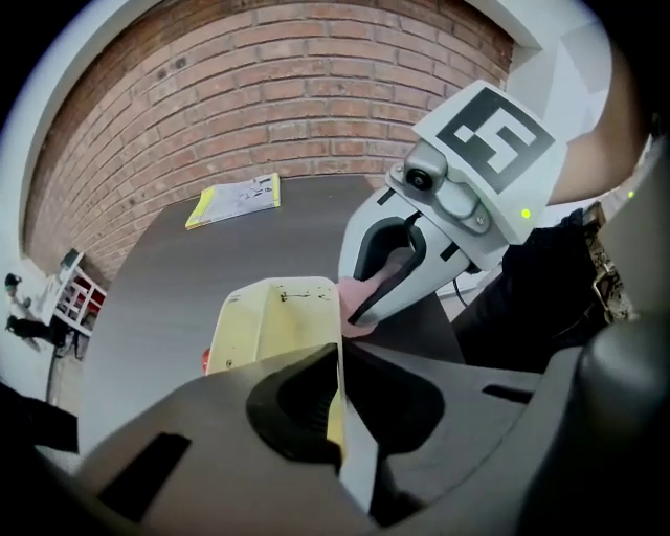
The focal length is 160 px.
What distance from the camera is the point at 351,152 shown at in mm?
456

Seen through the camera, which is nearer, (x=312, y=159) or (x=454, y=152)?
(x=454, y=152)

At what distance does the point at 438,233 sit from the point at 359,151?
1.661 feet

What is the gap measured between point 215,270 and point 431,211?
1.086 feet

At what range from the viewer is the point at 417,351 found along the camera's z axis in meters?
0.174

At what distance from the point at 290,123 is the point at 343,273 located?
1.653ft

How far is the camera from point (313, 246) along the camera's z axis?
11.29 inches

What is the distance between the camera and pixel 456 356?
0.165 meters

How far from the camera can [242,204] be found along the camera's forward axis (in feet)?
1.201

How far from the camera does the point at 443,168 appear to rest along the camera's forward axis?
0.072 meters

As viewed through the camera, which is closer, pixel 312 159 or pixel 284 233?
pixel 284 233

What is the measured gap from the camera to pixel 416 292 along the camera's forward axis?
0.337 feet

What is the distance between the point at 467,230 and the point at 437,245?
0.074ft

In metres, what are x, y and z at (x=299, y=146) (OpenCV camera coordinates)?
(-0.114, -0.373, 0.419)

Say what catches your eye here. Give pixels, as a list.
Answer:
- box [275,320]

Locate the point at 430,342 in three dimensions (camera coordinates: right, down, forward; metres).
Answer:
(0.125, 0.103, 0.180)

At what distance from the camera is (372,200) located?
12.1 cm

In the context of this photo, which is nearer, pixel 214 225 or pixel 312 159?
pixel 214 225
